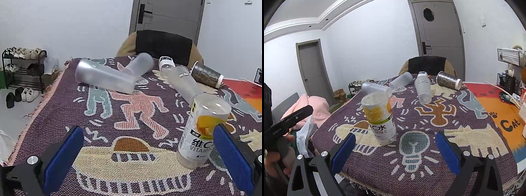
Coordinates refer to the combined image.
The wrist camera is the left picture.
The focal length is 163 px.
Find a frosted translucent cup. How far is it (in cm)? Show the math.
Position in the image: (105, 76)
Edges: (102, 87), (108, 66)
Span in the image = sqrt((108 - 102)^2 + (87 - 66)^2) = 22 px
Actual span ≈ 6.9 cm
Depth = focal length * actual span / span in the image = 163 * 6.9 / 22 = 51.1 cm
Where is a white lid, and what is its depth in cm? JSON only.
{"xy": [212, 102], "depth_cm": 23.8}
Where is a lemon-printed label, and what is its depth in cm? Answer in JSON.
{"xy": [203, 128], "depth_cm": 22.2}
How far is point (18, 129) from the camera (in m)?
1.09
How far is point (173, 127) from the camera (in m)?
0.38
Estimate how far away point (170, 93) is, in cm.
55.0
